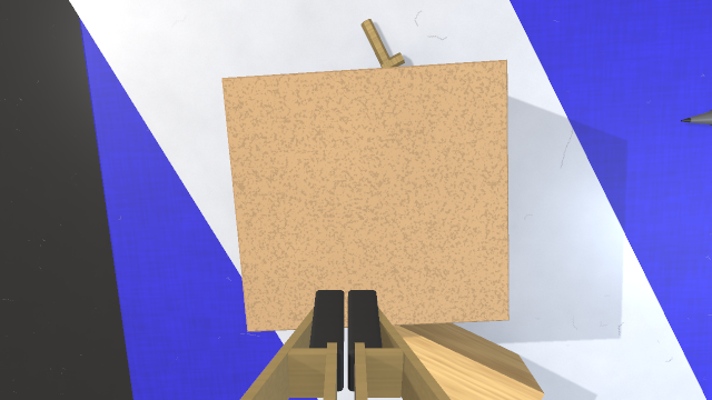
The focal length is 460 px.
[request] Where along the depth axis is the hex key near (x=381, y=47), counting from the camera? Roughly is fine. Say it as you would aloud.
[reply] twenty-nine centimetres
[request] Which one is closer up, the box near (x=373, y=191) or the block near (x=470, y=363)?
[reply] the box
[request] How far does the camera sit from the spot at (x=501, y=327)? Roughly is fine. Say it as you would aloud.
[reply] thirty-three centimetres
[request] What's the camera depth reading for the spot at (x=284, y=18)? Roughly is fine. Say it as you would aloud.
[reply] thirty centimetres
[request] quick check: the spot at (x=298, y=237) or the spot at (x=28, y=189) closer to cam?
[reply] the spot at (x=298, y=237)
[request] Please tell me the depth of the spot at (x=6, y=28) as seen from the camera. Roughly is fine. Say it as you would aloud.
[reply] one hundred one centimetres
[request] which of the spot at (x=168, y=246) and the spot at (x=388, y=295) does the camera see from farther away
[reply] the spot at (x=168, y=246)
